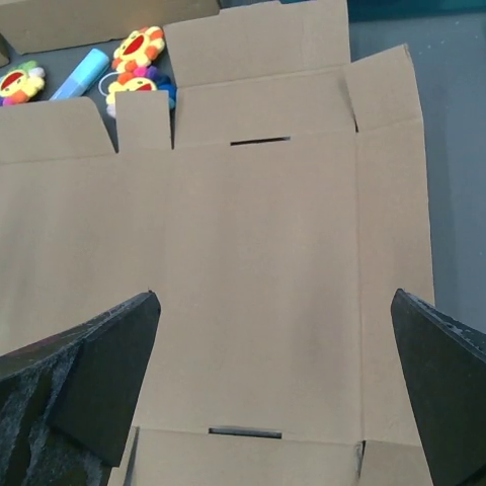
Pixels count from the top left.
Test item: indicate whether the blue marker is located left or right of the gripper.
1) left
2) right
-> 1
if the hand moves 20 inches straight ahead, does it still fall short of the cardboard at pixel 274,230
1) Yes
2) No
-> 2
